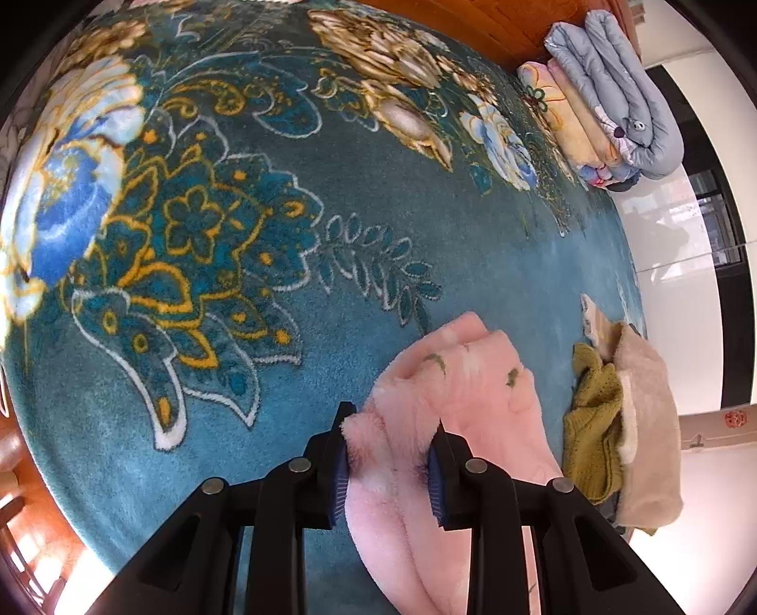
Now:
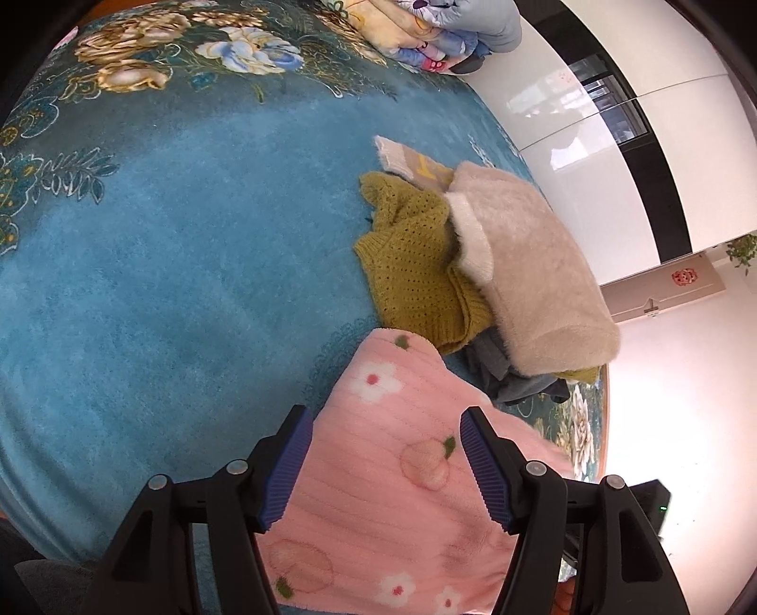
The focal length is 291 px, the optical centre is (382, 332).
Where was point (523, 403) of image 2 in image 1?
hidden
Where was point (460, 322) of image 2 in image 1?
[602, 486]
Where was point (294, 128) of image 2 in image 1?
[547, 282]
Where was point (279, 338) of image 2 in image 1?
hidden
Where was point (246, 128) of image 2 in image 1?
[524, 276]
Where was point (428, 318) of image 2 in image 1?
[586, 478]
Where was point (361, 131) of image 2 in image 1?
[574, 285]
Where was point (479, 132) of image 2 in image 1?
[620, 265]
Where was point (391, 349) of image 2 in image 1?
hidden
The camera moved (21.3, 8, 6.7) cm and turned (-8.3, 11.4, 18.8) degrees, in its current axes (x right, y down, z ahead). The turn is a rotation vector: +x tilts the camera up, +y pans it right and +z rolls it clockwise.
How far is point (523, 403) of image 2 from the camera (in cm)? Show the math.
Same point in image 1: hidden, so can't triangulate
Depth ≈ 44.0 cm
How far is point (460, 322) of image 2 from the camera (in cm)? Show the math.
Same point in image 1: (602, 486)
Lens distortion: too large to triangulate
Depth ≈ 29.5 cm
